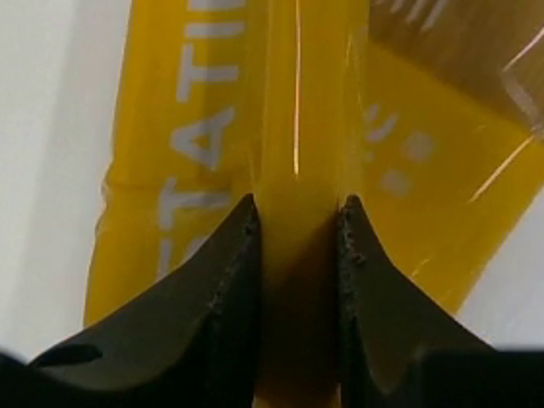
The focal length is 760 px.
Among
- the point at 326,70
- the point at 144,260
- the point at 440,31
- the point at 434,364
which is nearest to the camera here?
the point at 434,364

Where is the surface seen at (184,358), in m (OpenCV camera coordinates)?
(-0.008, 0.015, 0.077)

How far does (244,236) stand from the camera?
0.405ft

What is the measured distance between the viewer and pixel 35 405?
46 mm

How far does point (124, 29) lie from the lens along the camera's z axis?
0.835ft

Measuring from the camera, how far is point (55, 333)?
28.1cm

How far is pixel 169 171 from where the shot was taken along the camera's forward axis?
170 mm

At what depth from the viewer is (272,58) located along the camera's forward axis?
0.454 feet

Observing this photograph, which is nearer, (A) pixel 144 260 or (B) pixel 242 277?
(B) pixel 242 277

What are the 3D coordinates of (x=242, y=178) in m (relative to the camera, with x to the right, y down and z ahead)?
(-0.006, -0.006, 0.163)

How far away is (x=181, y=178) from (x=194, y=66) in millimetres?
25

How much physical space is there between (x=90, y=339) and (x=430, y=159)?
0.157 meters

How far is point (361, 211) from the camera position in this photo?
137mm

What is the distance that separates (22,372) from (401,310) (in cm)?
5.6

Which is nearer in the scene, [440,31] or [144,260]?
[144,260]

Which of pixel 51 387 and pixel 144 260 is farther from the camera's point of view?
pixel 144 260

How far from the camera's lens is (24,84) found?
0.860 ft

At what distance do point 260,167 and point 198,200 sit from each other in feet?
0.109

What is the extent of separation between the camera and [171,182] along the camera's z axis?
0.170 metres

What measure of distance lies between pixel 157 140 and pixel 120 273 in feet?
0.102

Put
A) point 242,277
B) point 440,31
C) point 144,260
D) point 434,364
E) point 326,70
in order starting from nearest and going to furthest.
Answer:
point 434,364
point 242,277
point 326,70
point 144,260
point 440,31

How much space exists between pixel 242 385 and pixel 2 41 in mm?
187

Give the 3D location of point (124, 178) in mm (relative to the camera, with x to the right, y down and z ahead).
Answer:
(-33, -6, 174)
